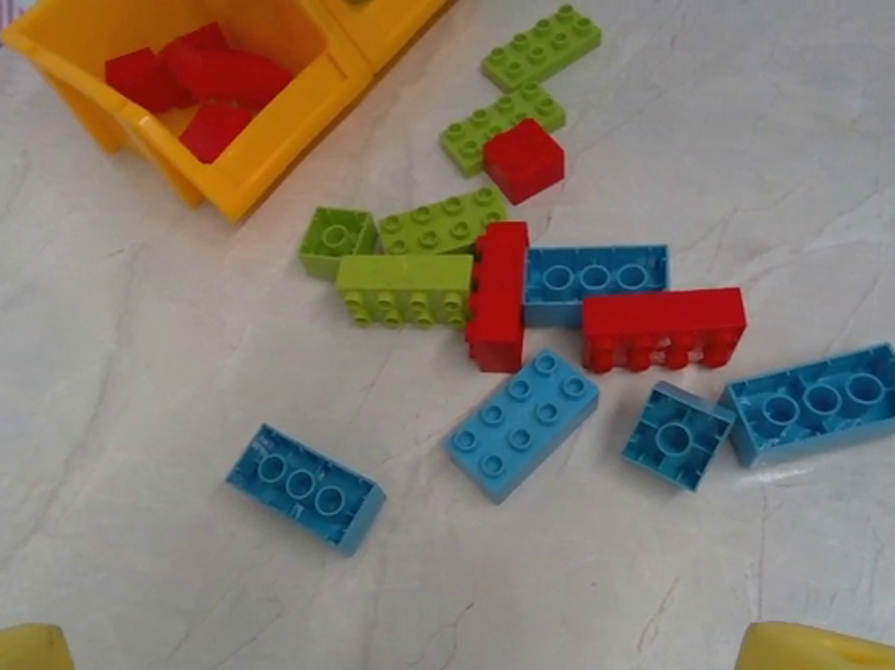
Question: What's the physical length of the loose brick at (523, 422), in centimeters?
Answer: Approx. 6.6 centimeters.

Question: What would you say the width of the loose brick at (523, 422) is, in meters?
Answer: Approx. 0.035 meters.

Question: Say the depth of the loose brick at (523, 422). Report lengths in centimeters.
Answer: Approx. 28.0 centimeters.

